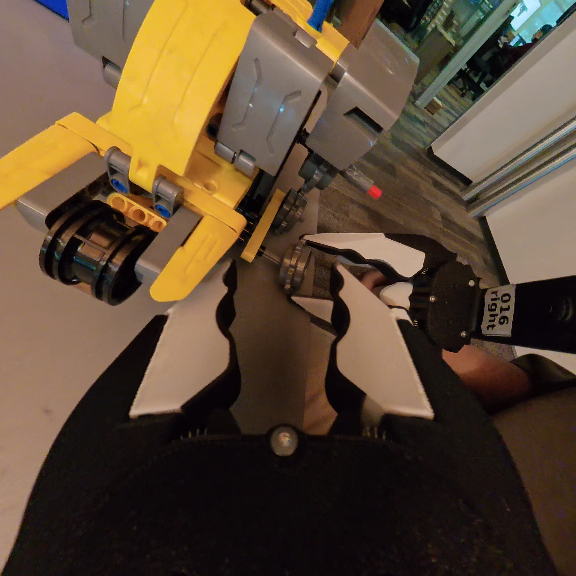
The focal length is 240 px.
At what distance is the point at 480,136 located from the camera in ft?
7.514

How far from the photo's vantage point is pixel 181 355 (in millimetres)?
76

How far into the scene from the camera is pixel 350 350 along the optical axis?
0.079 meters

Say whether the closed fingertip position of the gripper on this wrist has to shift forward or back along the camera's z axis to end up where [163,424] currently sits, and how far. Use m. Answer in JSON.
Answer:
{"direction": "back", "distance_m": 0.094}

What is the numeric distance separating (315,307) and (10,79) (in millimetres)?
245

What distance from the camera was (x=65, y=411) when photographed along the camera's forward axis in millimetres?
108

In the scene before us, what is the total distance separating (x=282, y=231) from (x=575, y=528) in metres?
0.277

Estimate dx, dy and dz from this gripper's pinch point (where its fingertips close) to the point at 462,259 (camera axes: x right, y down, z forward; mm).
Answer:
(1439, -222, 1844)

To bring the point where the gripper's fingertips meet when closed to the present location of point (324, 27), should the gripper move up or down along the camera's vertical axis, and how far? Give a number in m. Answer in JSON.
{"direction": "up", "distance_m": 0.076}

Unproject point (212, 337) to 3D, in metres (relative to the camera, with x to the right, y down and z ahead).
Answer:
(-0.026, 0.017, 0.083)

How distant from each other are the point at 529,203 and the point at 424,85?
2.561 m

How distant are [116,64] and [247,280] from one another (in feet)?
0.396

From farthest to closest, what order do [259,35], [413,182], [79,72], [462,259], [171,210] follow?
[413,182] > [462,259] > [79,72] > [171,210] > [259,35]

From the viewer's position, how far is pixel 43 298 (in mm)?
119

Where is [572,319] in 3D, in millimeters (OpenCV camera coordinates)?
(160, 17, 136)

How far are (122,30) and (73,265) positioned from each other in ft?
0.241

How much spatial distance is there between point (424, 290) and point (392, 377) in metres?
0.159

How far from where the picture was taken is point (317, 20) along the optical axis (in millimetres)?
79

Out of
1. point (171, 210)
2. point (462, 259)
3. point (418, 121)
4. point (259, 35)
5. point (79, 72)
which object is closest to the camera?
point (259, 35)

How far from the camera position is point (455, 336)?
0.202 meters

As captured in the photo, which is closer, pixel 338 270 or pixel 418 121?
pixel 338 270

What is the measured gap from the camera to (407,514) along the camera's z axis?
0.042 m

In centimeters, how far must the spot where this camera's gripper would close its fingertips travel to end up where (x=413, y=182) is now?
247.0

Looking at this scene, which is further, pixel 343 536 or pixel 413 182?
pixel 413 182

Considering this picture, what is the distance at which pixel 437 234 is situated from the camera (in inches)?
77.54

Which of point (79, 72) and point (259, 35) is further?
point (79, 72)

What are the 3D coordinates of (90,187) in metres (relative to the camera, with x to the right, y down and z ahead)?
(-0.067, -0.034, 0.083)
